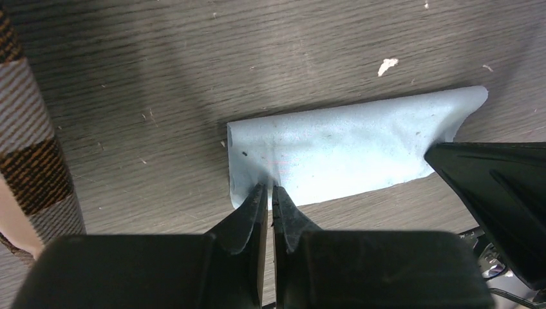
[request] Estimate how far from the lens the surface at [323, 29] is.
A. 0.301 meters
B. 0.108 meters
C. 0.181 meters
[reply] B. 0.108 meters
[request] Find the distance between the surface at [369, 76] and the camera.
A. 0.076 meters
B. 0.215 meters
C. 0.128 meters
[reply] C. 0.128 meters
[request] Measure the surface at [369, 76] to the surface at [337, 197], straight line.
A. 0.140 meters
B. 0.076 meters
[reply] B. 0.076 meters
[request] Between the surface at [337, 197] and the surface at [261, 118], which is at greater depth?
A. the surface at [261, 118]
B. the surface at [337, 197]
[reply] B. the surface at [337, 197]
[request] Give me the depth of the surface at [310, 60].
A. 0.031 meters
B. 0.114 meters
C. 0.060 meters
D. 0.016 meters
[reply] B. 0.114 meters
[request] What distance is the surface at [260, 67] from the camera at?
A. 0.110 meters
B. 0.054 meters
[reply] A. 0.110 meters
[request] Find the distance between the surface at [212, 15] and the camera.
A. 0.984 meters
B. 0.450 meters
C. 0.094 meters
D. 0.206 meters
[reply] C. 0.094 meters
